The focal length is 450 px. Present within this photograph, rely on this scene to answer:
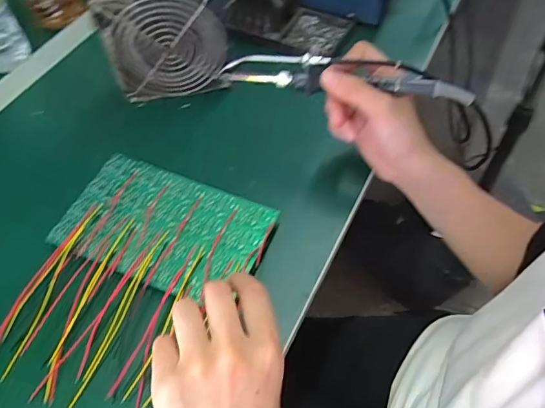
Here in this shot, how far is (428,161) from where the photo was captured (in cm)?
37.0

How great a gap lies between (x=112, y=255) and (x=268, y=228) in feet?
0.44

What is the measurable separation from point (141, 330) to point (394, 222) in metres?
0.76

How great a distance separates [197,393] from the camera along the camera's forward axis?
0.23 meters

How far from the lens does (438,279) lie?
1070 mm

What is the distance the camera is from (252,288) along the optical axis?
27.6 cm

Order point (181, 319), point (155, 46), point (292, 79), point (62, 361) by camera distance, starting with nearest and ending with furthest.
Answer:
point (181, 319), point (62, 361), point (292, 79), point (155, 46)

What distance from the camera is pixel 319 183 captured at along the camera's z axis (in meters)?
0.47

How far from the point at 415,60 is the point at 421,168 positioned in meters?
0.28

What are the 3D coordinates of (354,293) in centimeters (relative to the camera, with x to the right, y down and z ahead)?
(19.8, 21.7, 108.5)

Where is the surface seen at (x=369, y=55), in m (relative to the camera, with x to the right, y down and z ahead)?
(0.080, -0.121, 0.366)

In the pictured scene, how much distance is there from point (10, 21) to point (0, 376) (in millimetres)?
425

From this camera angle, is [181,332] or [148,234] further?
[148,234]

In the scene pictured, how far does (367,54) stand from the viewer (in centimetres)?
36.7

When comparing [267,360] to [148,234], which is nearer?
[267,360]

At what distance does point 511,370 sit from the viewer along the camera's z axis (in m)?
0.28

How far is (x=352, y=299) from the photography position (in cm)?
109.2

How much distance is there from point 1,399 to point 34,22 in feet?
1.76

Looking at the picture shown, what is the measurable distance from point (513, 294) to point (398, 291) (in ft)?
2.44

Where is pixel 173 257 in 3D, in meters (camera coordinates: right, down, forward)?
(-0.082, 0.044, 0.369)

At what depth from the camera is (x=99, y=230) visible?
38.8cm

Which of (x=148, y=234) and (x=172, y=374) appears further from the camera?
(x=148, y=234)

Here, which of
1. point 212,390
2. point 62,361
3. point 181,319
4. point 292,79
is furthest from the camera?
point 292,79
